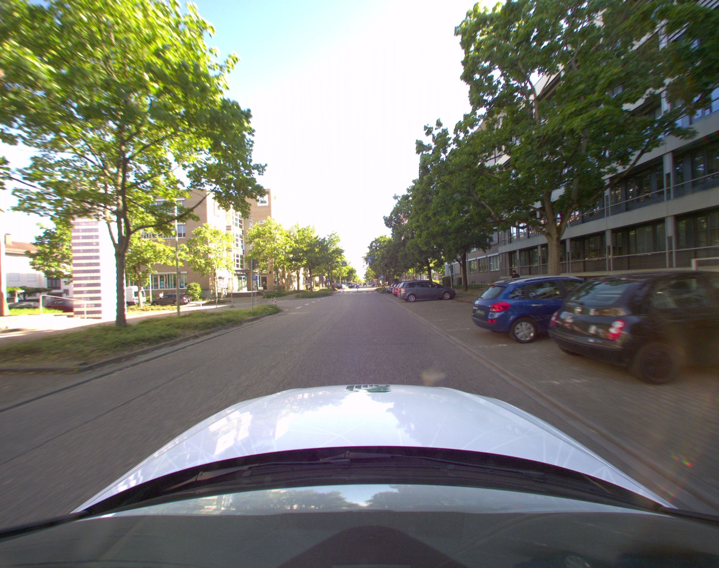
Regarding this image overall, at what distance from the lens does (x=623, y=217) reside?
703 inches

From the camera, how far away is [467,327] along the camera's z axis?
8.60 meters

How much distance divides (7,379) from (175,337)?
11.2 ft

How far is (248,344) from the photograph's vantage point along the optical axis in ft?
24.6

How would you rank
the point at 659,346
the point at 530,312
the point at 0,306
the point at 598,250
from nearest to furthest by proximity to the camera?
the point at 659,346 → the point at 530,312 → the point at 0,306 → the point at 598,250

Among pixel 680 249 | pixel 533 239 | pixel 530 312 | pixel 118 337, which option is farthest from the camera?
pixel 533 239

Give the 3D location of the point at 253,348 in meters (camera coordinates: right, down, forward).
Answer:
(-2.88, 1.67, 6.93)

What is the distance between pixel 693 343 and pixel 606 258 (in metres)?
22.2

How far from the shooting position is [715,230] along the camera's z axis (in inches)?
597

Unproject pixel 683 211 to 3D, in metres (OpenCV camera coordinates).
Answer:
(17.18, -3.75, 14.48)

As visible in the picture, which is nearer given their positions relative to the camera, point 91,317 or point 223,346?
point 223,346

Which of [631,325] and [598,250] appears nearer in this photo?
[631,325]

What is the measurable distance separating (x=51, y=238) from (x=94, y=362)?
41674mm

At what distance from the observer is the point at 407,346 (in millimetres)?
6633

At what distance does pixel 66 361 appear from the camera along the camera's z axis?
5903mm

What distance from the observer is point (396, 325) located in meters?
9.93

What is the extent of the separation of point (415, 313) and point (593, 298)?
29.0 feet

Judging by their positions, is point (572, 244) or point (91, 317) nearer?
point (91, 317)

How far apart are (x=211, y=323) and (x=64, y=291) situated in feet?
215

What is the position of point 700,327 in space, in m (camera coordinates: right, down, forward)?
(4.53, 0.59, 3.63)

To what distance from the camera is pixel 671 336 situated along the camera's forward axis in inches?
143

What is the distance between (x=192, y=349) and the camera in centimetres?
731

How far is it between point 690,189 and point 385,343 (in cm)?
2066
